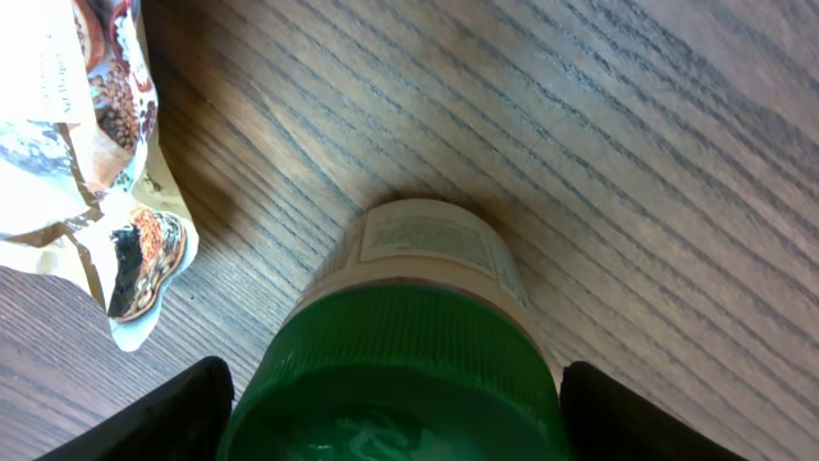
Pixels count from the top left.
### Is the packet left or right of the gripper, and by how much? Roughly is fine. Answer in a sentence.
The arm's lateral step to align the jaws with the packet is 11 centimetres left.

### image from the wrist: is it up or down to get on the packet
Answer in a sentence.
To face the packet head-on, the arm should shift in its camera frame up.

### find the forward offset of the packet from the fingertips along the tool axis
Roughly is fine. Answer in a sentence.
The along-axis distance from the fingertips to the packet works out to 6 centimetres.

